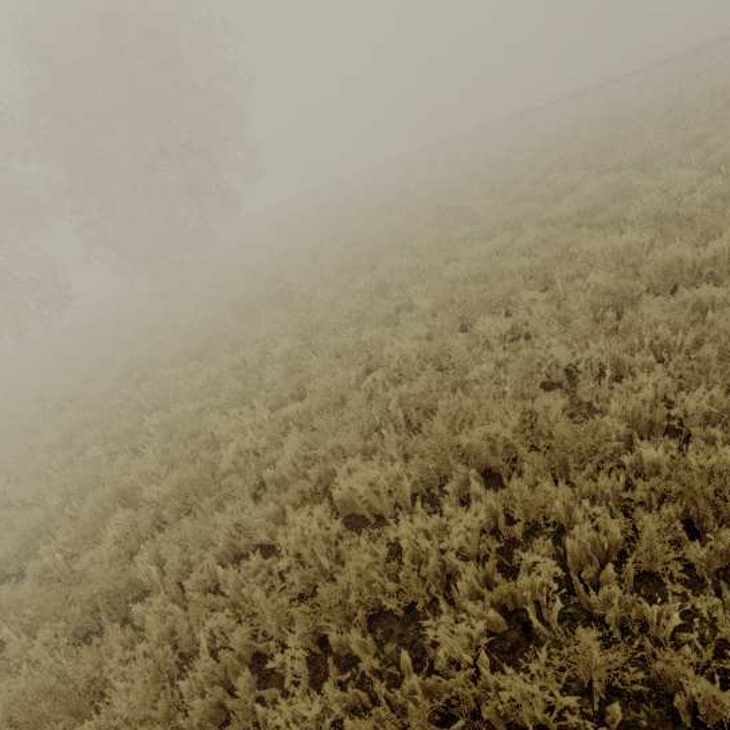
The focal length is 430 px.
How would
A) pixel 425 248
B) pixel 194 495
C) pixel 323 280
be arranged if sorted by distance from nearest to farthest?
pixel 194 495 < pixel 425 248 < pixel 323 280

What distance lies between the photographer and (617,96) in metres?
24.4

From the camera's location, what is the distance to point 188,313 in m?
14.9

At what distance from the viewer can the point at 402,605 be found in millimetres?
3506

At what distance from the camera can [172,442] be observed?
7222mm

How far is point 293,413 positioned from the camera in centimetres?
649

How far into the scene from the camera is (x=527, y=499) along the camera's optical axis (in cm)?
377

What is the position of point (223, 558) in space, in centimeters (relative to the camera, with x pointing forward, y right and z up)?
(461, -155, -213)

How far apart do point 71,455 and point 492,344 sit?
811 cm

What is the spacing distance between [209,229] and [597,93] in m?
25.3

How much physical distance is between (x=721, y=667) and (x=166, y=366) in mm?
11669

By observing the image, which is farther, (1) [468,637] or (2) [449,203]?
(2) [449,203]

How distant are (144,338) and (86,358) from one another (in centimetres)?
202

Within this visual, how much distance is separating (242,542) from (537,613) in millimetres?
3003

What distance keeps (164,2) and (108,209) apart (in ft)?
46.9

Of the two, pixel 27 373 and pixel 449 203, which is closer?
pixel 449 203

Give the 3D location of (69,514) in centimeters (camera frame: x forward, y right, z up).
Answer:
(636, -452, -229)

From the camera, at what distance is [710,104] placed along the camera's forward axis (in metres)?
13.2

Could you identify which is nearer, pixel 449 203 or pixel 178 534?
pixel 178 534

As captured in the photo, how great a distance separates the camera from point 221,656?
3317 millimetres

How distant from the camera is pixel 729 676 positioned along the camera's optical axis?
2.44 metres

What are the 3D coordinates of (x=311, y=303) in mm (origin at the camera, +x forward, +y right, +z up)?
(11595, -1464, 1648)

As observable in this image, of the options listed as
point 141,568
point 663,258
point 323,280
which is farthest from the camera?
point 323,280
